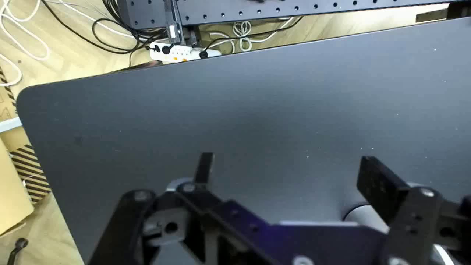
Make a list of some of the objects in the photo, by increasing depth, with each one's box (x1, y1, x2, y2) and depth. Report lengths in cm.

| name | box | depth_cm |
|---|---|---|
| white cable | [0, 0, 50, 86] | 129.6 |
| black plastic tool | [7, 238, 28, 265] | 174.0 |

